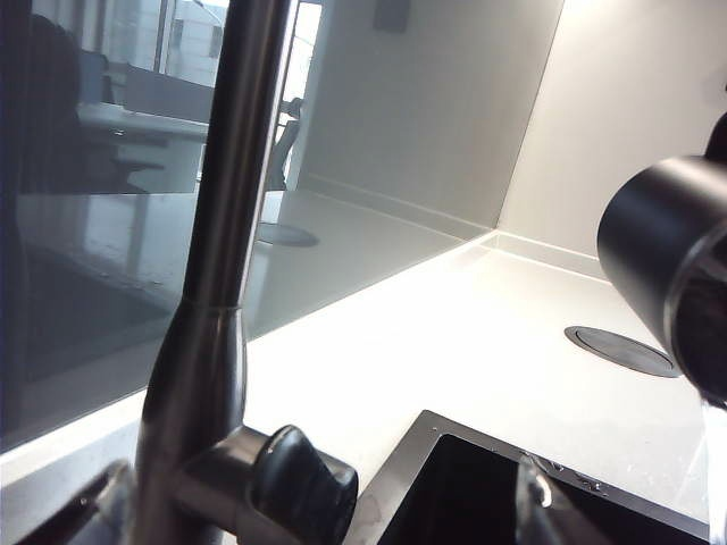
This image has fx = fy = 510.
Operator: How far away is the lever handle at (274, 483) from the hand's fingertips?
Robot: 8.3 centimeters
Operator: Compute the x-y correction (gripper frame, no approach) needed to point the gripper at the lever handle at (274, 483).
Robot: left: 2.3 centimeters, then down: 6.2 centimeters
